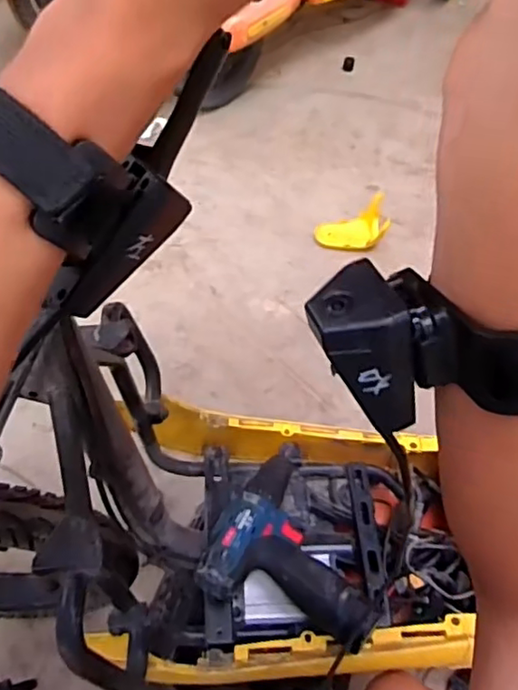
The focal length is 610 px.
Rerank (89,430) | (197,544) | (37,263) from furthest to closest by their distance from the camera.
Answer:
(197,544)
(89,430)
(37,263)

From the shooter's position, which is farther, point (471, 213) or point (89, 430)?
point (89, 430)

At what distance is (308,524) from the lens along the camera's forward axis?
74.1 centimetres

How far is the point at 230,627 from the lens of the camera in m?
0.619

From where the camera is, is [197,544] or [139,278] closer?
[197,544]

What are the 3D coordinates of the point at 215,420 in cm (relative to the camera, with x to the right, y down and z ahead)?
(-5.5, 9.7, 78.3)

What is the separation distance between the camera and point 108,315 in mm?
618

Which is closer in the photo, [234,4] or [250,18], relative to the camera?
[234,4]

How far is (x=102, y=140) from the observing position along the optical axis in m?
0.211

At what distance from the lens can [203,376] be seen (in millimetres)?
1213

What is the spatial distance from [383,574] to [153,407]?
0.322 meters

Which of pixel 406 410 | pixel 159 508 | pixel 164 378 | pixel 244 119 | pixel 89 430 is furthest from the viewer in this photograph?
pixel 244 119

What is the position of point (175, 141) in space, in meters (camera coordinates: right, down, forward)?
(-0.043, -0.104, 0.314)

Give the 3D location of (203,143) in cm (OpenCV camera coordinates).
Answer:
(-14.3, -51.5, 157.8)

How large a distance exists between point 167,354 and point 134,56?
3.389 feet

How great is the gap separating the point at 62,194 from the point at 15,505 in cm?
51.1

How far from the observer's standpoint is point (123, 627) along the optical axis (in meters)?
0.543

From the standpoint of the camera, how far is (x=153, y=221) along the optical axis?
10.49 inches

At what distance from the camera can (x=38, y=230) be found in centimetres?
20.8

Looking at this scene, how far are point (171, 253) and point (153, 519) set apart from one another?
0.868 meters

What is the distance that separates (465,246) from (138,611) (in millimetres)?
476

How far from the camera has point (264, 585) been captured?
2.160 feet

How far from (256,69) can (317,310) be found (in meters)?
1.797
